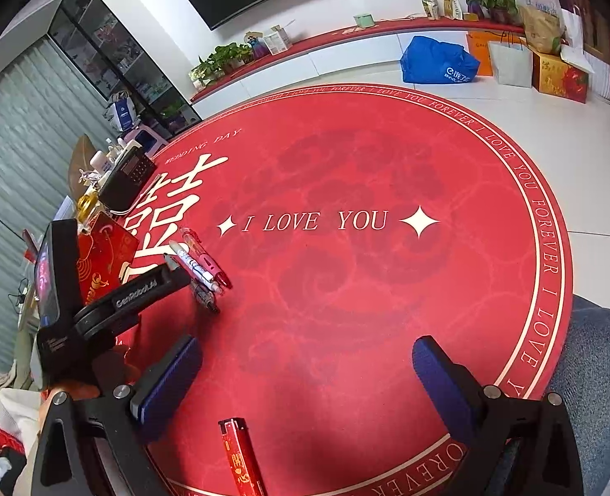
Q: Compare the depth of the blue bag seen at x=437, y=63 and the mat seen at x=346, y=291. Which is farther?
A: the blue bag
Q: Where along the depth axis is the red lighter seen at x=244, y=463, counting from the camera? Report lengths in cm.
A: about 12.1 centimeters
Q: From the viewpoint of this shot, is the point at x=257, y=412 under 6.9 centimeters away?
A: no
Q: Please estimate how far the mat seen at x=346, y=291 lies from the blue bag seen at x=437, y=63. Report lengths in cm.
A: about 133.8 centimeters
